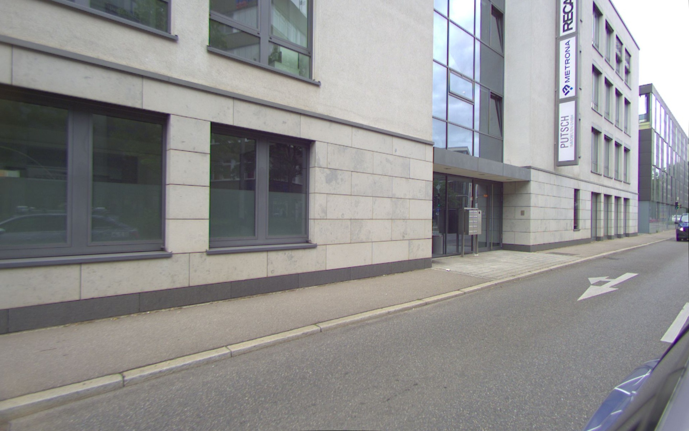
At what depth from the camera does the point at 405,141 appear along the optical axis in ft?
29.0

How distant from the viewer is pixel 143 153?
5.21 metres

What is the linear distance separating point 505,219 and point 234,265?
493 inches

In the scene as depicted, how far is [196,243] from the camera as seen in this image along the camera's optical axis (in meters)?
5.52

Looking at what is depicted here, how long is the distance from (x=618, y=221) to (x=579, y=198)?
9.72 m

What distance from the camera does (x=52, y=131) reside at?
2149 centimetres

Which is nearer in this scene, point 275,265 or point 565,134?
point 275,265

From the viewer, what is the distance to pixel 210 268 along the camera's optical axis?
5.66 m

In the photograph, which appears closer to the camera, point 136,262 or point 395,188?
point 136,262

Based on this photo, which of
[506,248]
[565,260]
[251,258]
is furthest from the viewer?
[506,248]

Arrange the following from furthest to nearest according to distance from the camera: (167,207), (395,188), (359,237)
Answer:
(395,188)
(359,237)
(167,207)

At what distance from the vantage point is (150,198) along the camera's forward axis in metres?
5.30

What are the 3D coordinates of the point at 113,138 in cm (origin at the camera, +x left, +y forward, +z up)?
(503, 792, 156)

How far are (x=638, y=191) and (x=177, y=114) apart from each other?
34.0 meters

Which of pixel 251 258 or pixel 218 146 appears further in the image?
pixel 218 146

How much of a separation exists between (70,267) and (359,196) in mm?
5171

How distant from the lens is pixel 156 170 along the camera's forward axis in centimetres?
534

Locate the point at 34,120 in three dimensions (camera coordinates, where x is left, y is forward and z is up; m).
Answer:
(5.65, 6.61, 1.61)

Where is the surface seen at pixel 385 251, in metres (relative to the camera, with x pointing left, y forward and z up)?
(-1.07, 8.38, -0.90)

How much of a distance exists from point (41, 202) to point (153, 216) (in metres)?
1.30

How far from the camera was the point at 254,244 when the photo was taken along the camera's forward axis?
6.30m

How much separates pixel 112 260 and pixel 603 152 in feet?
82.8

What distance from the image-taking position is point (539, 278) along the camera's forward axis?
28.6 feet
